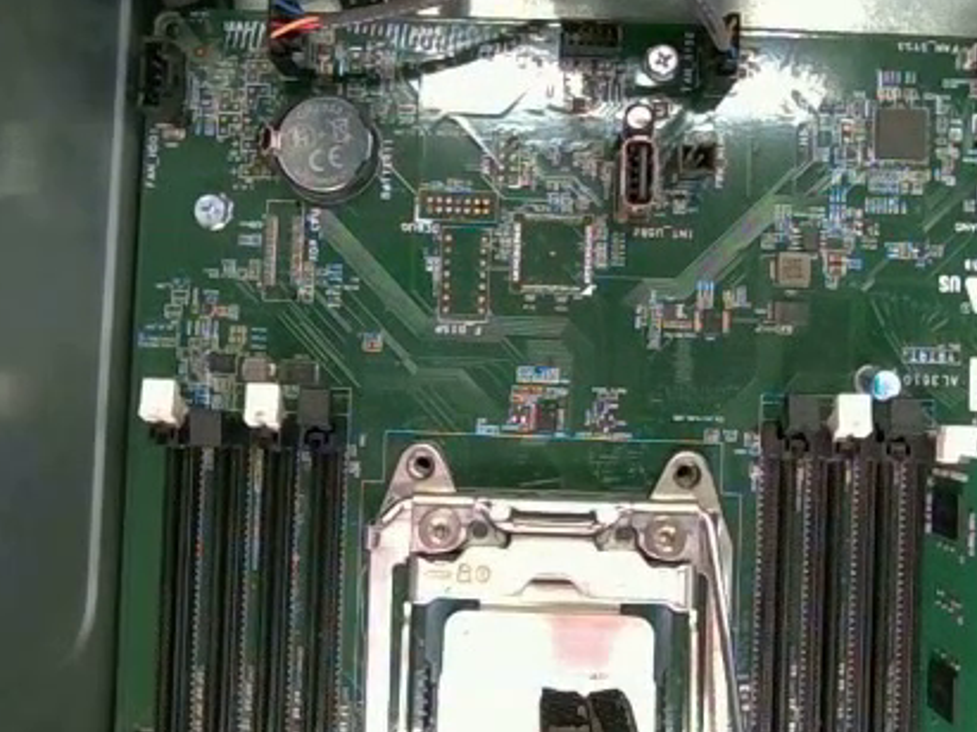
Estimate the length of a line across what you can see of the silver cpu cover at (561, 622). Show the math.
Actual size ≈ 7.5 cm
Edge pixels: (367, 622), (730, 622)
Size in the image = 730 − 367 = 363 px
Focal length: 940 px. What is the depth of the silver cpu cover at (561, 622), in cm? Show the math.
Distance = focal length × actual size ÷ size in the image = 940 × 7.5 ÷ 363 = 19.4 cm
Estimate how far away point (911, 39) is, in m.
0.202
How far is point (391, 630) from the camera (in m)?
0.196
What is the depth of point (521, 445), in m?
0.199
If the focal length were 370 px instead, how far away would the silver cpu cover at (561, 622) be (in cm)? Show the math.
Distance = focal length × actual size ÷ size in the image = 370 × 7.5 ÷ 363 = 7.6 cm
